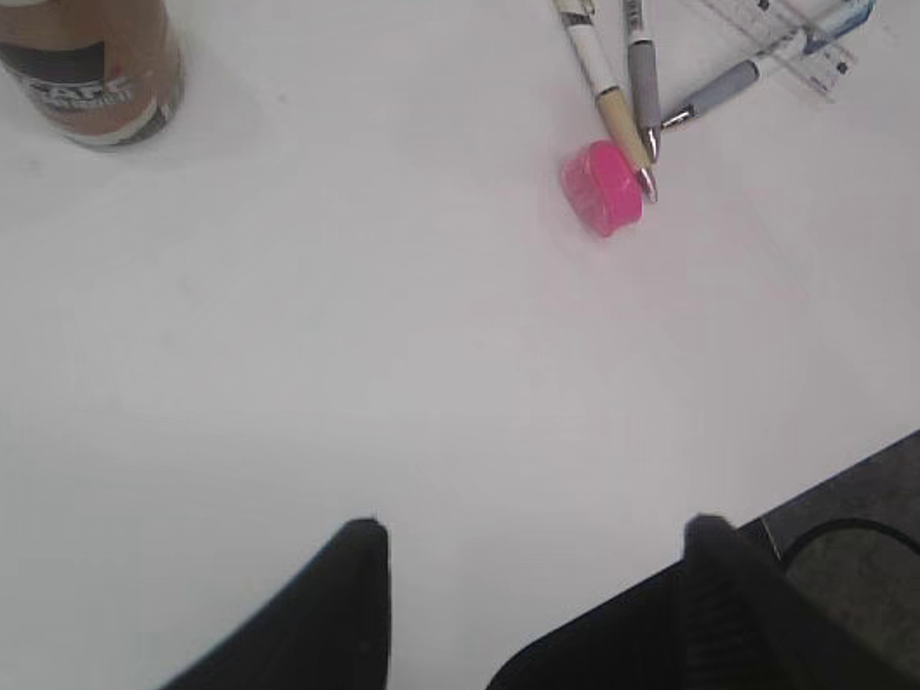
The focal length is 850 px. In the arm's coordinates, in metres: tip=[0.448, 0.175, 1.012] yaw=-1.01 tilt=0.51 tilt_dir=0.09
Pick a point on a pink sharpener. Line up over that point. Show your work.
Pink sharpener: at (599, 181)
Spot straight below the gripper: (384, 471)
Gap right in the picture ≈ 0.084 m
Gap up in the picture ≈ 0.123 m
Picture right, in the arm's axes = (cos(yaw), sin(yaw)) = (cos(-1.01), sin(-1.01)) = (0.532, -0.847)
Picture up, in the arm's axes = (-sin(yaw), cos(yaw)) = (0.847, 0.532)
Move = gap right · picture right + gap up · picture up = 0.084 · (0.532, -0.847) + 0.123 · (0.847, 0.532) = (0.149, -0.006) m
Target = tip + move = (0.448, 0.175) + (0.149, -0.006) = (0.597, 0.169) m
Distance to move = √(0.149² + (-0.006)²) = 0.149 m
Already lined up (within 0.02 m)? 0.149 ≥ 0.02, so no
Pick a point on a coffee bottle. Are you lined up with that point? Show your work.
Coffee bottle: at (80, 33)
Spot straight below the gripper: (384, 471)
Gap right in the picture ≈ -0.101 m
Gap up in the picture ≈ 0.137 m
Picture right, in the arm's axes = (cos(yaw), sin(yaw)) = (cos(-1.01), sin(-1.01)) = (0.532, -0.847)
Picture up, in the arm's axes = (-sin(yaw), cos(yaw)) = (0.847, 0.532)
Move = gap right · picture right + gap up · picture up = -0.101 · (0.532, -0.847) + 0.137 · (0.847, 0.532) = (0.062, 0.158) m
Target = tip + move = (0.448, 0.175) + (0.062, 0.158) = (0.510, 0.333) m
Distance to move = √(0.062² + 0.158²) = 0.170 m
Lined up (within 0.02 m)? 0.170 ≥ 0.02, so no
